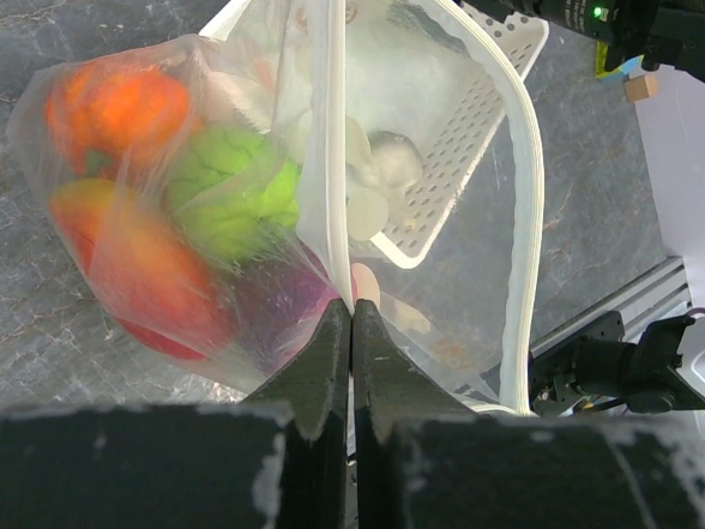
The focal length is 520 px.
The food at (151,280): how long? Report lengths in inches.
Approximately 4.5 inches
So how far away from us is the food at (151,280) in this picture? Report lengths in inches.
Approximately 9.7 inches
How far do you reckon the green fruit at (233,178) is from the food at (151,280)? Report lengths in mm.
Approximately 62 millimeters
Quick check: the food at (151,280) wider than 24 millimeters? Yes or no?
Yes
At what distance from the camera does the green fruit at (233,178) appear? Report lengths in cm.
Approximately 24.8 centimeters
